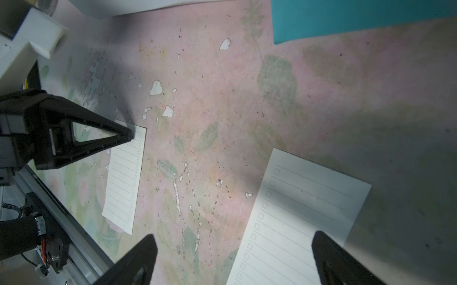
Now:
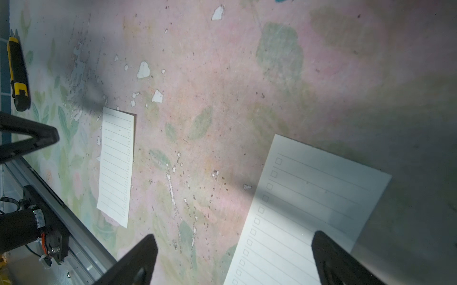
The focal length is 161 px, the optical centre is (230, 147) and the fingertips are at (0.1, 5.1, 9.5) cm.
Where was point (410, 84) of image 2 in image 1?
[383, 110]
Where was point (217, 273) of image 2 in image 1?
[218, 277]
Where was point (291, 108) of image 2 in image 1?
[287, 126]
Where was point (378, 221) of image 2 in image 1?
[362, 225]
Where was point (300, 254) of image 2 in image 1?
[296, 257]
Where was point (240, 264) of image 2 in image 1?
[240, 268]
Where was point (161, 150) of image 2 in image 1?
[169, 160]
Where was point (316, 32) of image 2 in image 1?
[308, 65]
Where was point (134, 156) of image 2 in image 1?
[143, 165]
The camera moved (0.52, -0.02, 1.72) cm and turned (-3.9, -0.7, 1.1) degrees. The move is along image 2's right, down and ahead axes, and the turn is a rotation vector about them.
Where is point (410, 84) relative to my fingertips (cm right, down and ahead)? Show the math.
Same point in image 1: (383, 110)
Lens distortion: small
Corrected for the turn = (383, 110) rotated by (3.9, 0.7, -1.1) degrees = (389, 95)
Parallax in x = 389 - 410 = -21 px
Pixels from centre = 389 - 230 = 159 px
Depth = (focal length · move right - pixels from centre · move ahead) / parallax = (161 · 0.52 - 159 · 1.72) / (-21) = (83.72 - 273.48) / (-21) = -189.76 / (-21) = 9.0 cm
Right of the camera = (x - centre x) · depth / focal length = (410 - 230) · 9.0 / 161 = 10.1 cm
Down from the camera = (y - centre y) · depth / focal length = (84 - 147) · 9.0 / 161 = -3.5 cm
From the fingertips = (right, down, depth) - fingertips = (10.1, -3.5, 9.0) - (0.1, 5.1, 9.5) = (10.0, -8.6, -0.5) cm
Is that point where the fingertips would close? no
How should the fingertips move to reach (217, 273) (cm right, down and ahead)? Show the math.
Same point in image 1: (218, 277)
Lens distortion: small
Corrected for the turn = (218, 277) rotated by (3.9, 0.7, -1.1) degrees = (223, 260)
Parallax in y = 260 - 273 = -13 px
Pixels from centre = 260 - 147 = 113 px
Depth = (focal length · move down - pixels from centre · move ahead) / parallax = (161 · (-0.02) - 113 · 1.72) / (-13) = (-3.22 - 194.36) / (-13) = -197.58 / (-13) = 15.2 cm
Right of the camera ≈ -1.3 cm
Down from the camera ≈ 11.1 cm
From the fingertips = (right, down, depth) - fingertips = (-1.3, 11.1, 15.2) - (0.1, 5.1, 9.5) = (-1.4, 6.0, 5.7) cm
Is that point where the fingertips would close? no
